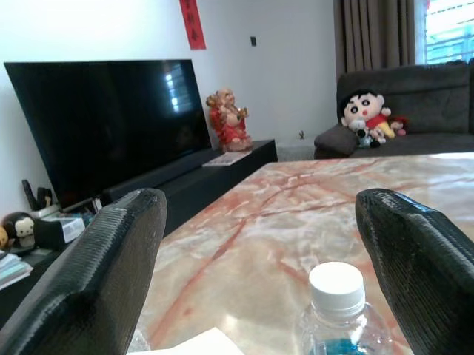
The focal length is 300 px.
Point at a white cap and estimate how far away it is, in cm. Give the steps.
Location: (338, 292)
Edge pixels: (333, 262), (342, 318)
Apparent size = √((342 − 333)² + (318 − 262)²) = 57 px
Real size ≈ 3.1 cm
Depth = focal length × real size ÷ apparent size = 300 × 3.1 ÷ 57 = 16.3 cm
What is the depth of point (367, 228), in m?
0.093
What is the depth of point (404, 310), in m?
0.076
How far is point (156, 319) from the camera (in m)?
0.360
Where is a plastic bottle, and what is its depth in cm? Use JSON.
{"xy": [338, 325], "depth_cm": 16.3}
